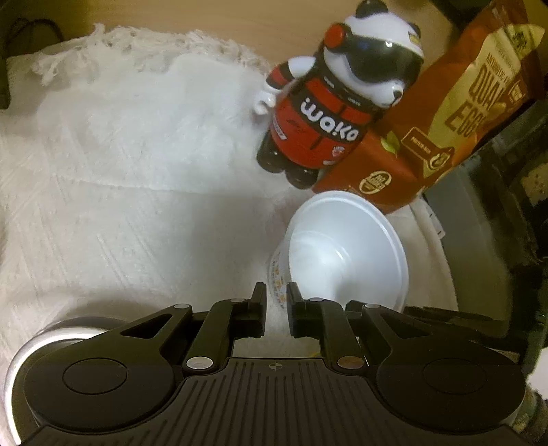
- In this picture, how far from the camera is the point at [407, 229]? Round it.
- About 41 cm
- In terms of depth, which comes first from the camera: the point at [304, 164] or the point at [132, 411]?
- The point at [132, 411]
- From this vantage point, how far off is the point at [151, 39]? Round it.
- About 20 cm
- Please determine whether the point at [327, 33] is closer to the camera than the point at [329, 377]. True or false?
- False
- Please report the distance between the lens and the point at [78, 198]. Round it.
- About 21 cm
